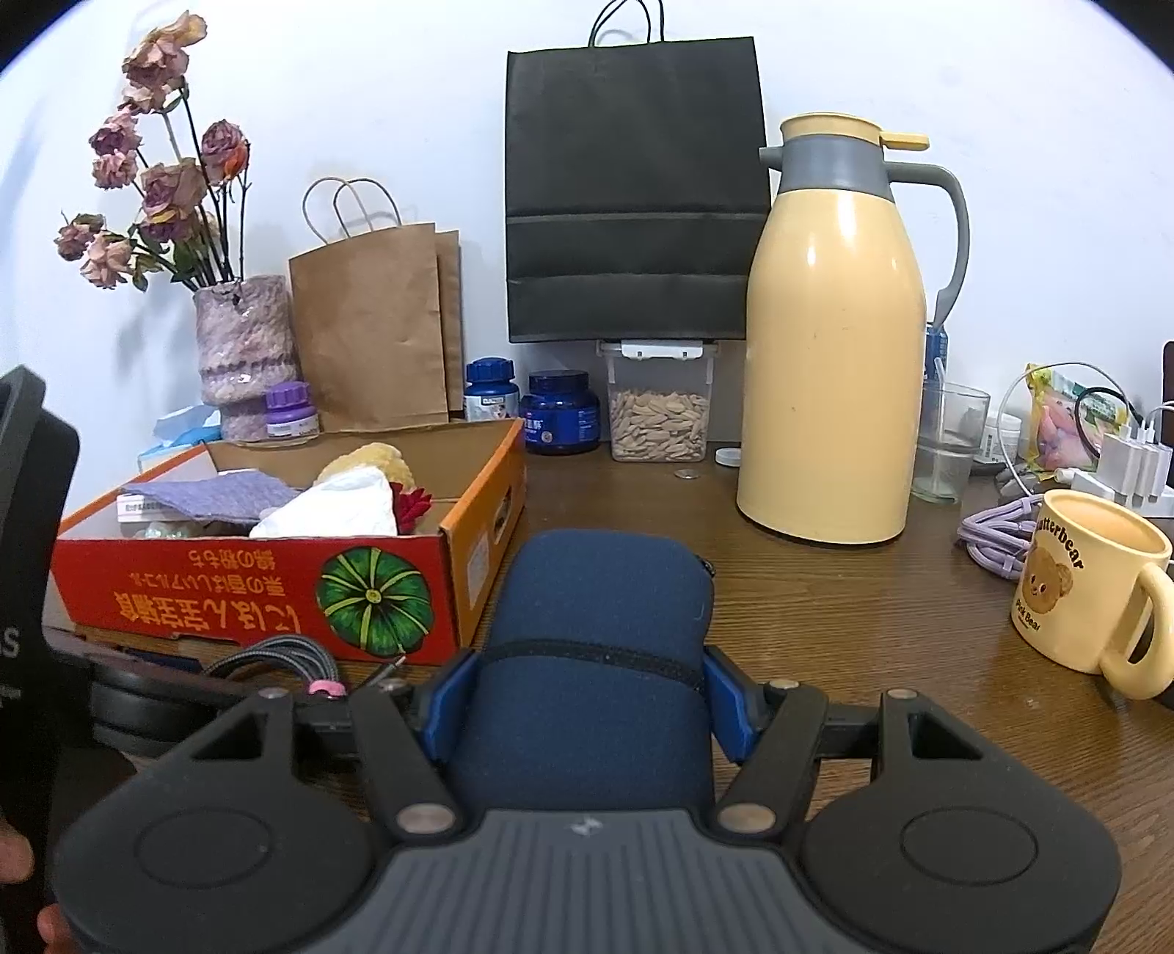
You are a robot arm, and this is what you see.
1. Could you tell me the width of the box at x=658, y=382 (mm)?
101 mm
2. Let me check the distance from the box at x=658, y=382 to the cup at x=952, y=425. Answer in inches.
11.3 in
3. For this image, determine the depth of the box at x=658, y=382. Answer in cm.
51.8 cm
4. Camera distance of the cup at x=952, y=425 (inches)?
16.0 in
